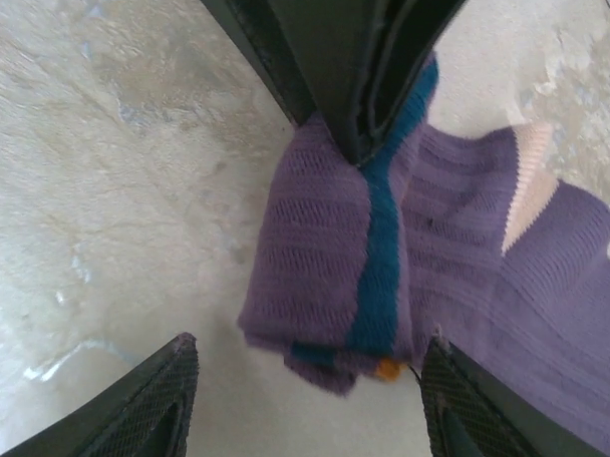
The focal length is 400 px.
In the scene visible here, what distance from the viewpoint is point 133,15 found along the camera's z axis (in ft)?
0.380

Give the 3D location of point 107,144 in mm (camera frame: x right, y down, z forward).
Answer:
(-55, -23, 109)

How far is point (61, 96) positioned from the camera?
0.106 meters

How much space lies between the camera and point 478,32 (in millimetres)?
170

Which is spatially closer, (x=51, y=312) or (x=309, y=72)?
(x=309, y=72)

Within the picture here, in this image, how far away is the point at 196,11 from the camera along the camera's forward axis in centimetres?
12.3

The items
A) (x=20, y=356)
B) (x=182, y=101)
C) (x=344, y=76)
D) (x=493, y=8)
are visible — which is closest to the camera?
(x=344, y=76)

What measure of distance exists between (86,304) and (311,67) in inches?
3.25

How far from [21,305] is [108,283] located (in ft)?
0.065

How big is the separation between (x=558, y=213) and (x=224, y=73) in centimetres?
13.0

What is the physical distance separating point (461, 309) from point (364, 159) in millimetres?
62

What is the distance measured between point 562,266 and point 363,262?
0.095 meters

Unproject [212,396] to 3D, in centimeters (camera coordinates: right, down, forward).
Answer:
(-2.6, 4.7, 11.2)

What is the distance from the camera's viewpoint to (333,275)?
0.097 m

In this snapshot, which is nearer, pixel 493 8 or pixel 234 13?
pixel 234 13

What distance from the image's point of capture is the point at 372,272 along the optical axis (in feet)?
0.321

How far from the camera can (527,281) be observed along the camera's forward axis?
14.2 centimetres

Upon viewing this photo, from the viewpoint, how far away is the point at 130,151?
111 millimetres

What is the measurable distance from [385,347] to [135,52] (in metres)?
0.107

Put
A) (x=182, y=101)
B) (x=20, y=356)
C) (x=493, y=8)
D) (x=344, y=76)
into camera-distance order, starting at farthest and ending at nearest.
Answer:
(x=493, y=8)
(x=182, y=101)
(x=20, y=356)
(x=344, y=76)

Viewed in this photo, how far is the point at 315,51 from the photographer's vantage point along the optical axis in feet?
0.208

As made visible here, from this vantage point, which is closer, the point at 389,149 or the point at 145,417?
the point at 145,417

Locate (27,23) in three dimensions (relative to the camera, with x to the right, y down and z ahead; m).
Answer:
(-0.074, -0.055, 0.105)
